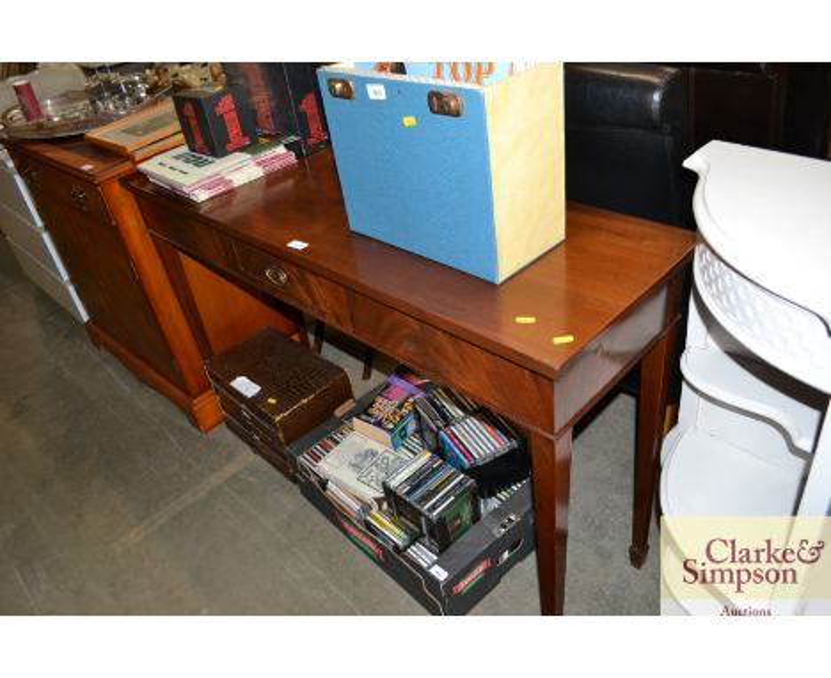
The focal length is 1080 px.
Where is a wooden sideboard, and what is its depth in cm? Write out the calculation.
Location: (464, 316)
Endpoints: (128, 183), (661, 396)
Span in the image = √((661 - 128)² + (396 - 183)²) = 574 px
Real span ≈ 108.0 cm
Depth = focal length × real span / span in the image = 1080 × 108.0 / 574 = 203.2 cm
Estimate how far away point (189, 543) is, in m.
2.70
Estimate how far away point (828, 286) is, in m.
1.67
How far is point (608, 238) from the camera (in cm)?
208.5
